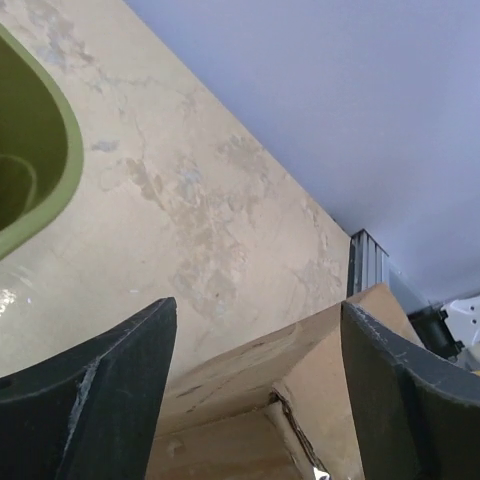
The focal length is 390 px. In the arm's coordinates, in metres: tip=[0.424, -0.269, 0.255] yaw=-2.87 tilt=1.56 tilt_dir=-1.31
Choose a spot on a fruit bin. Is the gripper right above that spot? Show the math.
Fruit bin: pixel (19, 114)
Where the gripper would land: (48, 436)
Gap right in the image ≈ -0.110 m
Gap up in the image ≈ 0.123 m
Image right, in the arm's axes = (cos(yaw), sin(yaw)) = (cos(-2.87), sin(-2.87)) = (-0.963, -0.268)
Image up, in the arm's axes = (-sin(yaw), cos(yaw)) = (0.268, -0.963)
Move = gap right · image right + gap up · image up = -0.110 · (-0.963, -0.268) + 0.123 · (0.268, -0.963) = (0.139, -0.089) m
Goal = tip + move = (0.424, -0.269) + (0.139, -0.089) = (0.563, -0.358) m
Length of the move = √(0.139² + (-0.089)²) = 0.165 m
Lined up (within 0.02 m)? 0.165 ≥ 0.02, so no
